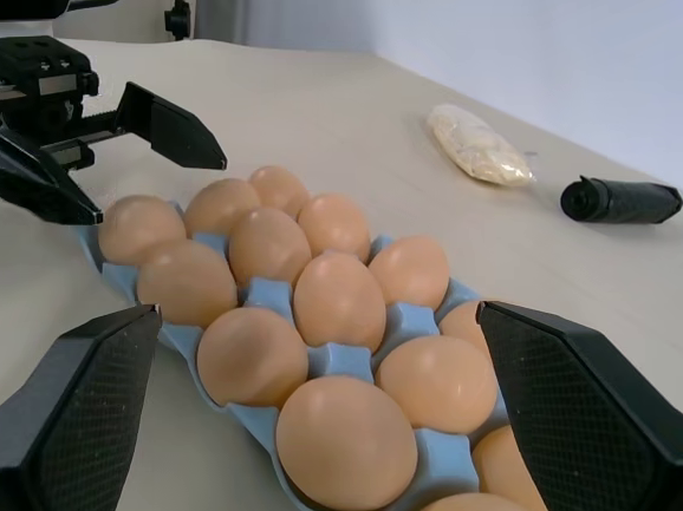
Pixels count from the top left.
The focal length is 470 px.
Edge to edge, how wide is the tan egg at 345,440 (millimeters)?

46

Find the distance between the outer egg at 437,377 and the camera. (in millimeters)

176

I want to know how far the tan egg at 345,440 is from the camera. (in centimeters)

14.4

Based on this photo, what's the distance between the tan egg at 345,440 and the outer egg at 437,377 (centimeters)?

5.1

